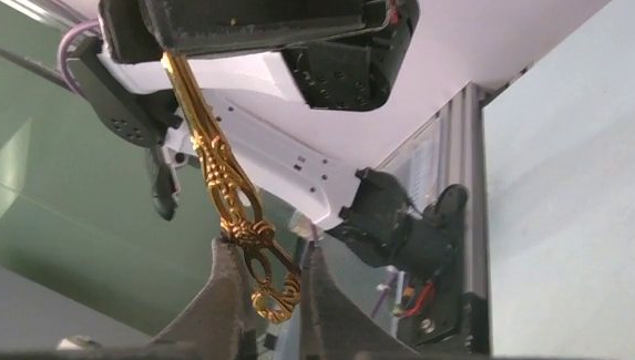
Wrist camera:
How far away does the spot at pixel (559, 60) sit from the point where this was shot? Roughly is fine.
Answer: 582 mm.
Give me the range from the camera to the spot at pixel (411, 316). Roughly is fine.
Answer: 552 mm.
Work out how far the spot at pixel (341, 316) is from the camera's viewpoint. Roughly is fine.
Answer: 87 mm.
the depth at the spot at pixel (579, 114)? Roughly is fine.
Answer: 501 mm.
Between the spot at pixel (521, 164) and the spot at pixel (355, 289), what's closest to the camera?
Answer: The spot at pixel (521, 164).
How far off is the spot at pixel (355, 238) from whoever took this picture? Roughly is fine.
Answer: 510 mm.
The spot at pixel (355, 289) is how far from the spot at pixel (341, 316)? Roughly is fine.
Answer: 666 mm.
